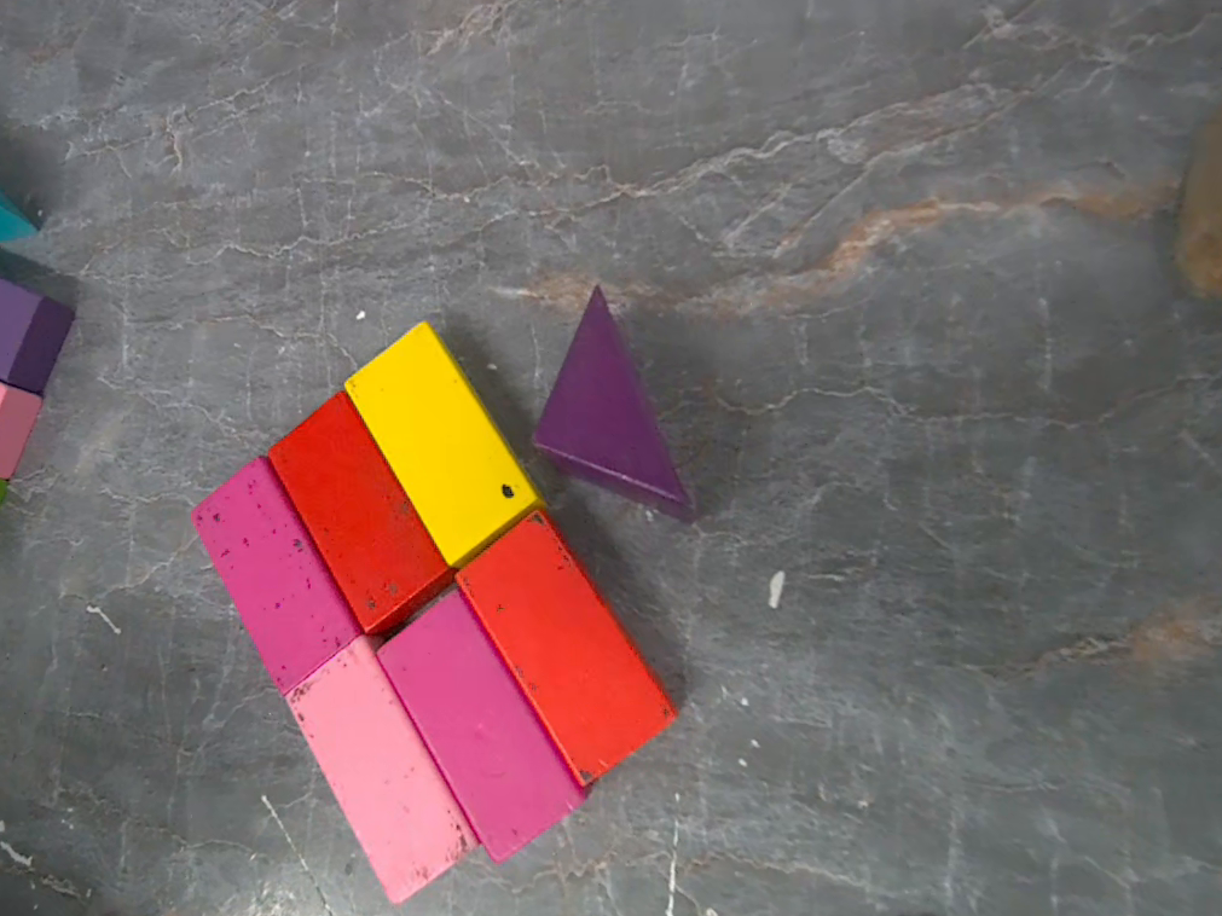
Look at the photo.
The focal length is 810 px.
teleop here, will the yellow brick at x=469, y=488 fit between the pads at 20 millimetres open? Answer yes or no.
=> No
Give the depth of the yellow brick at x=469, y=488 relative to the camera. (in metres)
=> Roughly 0.221 metres from the viewpoint.
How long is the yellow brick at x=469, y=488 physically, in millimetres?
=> I'd say 60 millimetres.
